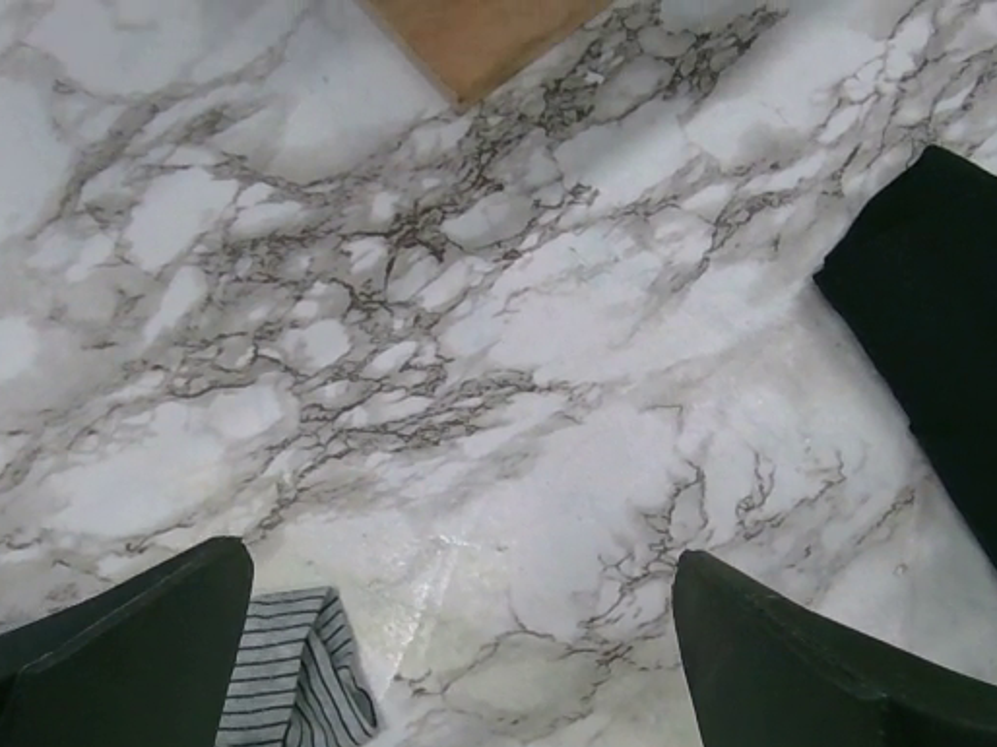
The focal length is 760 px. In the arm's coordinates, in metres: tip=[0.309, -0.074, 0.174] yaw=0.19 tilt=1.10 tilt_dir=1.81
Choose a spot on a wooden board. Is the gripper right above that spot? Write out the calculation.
Wooden board: at (474, 43)
Spot straight below the gripper: (497, 610)
Gap right in the picture ~ -0.008 m
Gap up in the picture ~ 0.250 m
Picture right, in the arm's axes = (cos(yaw), sin(yaw)) = (cos(0.19), sin(0.19)) = (0.982, 0.189)
Picture up, in the arm's axes = (-sin(yaw), cos(yaw)) = (-0.189, 0.982)
Move = gap right * picture right + gap up * picture up = -0.008 * (0.982, 0.189) + 0.250 * (-0.189, 0.982) = (-0.055, 0.244) m
Goal = tip + move = (0.309, -0.074) + (-0.055, 0.244) = (0.254, 0.170) m
Length of the move = sqrt((-0.055)**2 + 0.244**2) = 0.250 m
Lined up (within 0.02 m)? 0.250 >= 0.02, so no
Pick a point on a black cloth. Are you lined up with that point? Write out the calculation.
Black cloth: at (961, 272)
Spot straight below the gripper: (497, 610)
Gap right in the picture ~ 0.179 m
Gap up in the picture ~ 0.124 m
Picture right, in the arm's axes = (cos(yaw), sin(yaw)) = (cos(0.19), sin(0.19)) = (0.982, 0.189)
Picture up, in the arm's axes = (-sin(yaw), cos(yaw)) = (-0.189, 0.982)
Move = gap right * picture right + gap up * picture up = 0.179 * (0.982, 0.189) + 0.124 * (-0.189, 0.982) = (0.152, 0.156) m
Goal = tip + move = (0.309, -0.074) + (0.152, 0.156) = (0.461, 0.082) m
Length of the move = sqrt(0.152**2 + 0.156**2) = 0.218 m
Lined up (within 0.02 m)? 0.218 >= 0.02, so no
